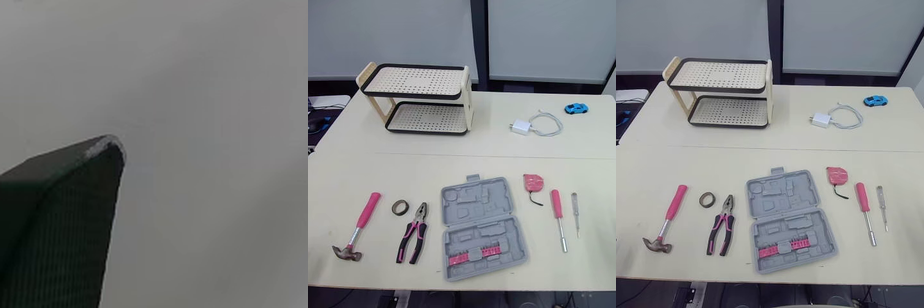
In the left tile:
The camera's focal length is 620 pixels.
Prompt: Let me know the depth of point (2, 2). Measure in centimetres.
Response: 20.6 centimeters

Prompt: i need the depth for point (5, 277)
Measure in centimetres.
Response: 6.6 centimeters

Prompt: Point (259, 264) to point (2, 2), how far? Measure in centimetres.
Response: 11.5 centimeters

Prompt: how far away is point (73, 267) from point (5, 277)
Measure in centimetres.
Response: 1.8 centimeters

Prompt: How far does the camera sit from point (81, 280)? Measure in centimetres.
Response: 8.6 centimeters

